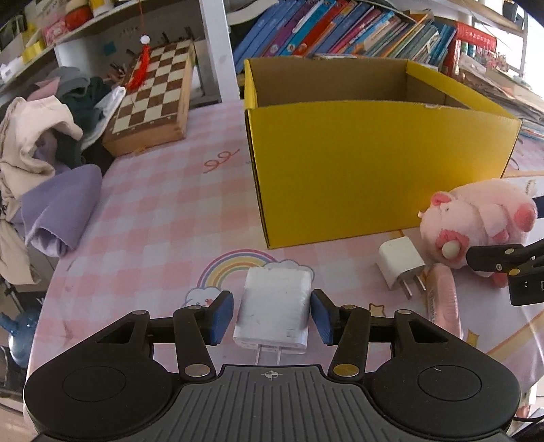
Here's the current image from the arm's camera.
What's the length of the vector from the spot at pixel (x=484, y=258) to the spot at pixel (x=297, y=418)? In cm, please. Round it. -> 16cm
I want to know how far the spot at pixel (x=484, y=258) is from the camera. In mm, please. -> 127mm
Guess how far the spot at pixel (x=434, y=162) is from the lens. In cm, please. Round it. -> 15cm
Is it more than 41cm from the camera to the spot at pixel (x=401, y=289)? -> No
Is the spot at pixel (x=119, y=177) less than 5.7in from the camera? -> No
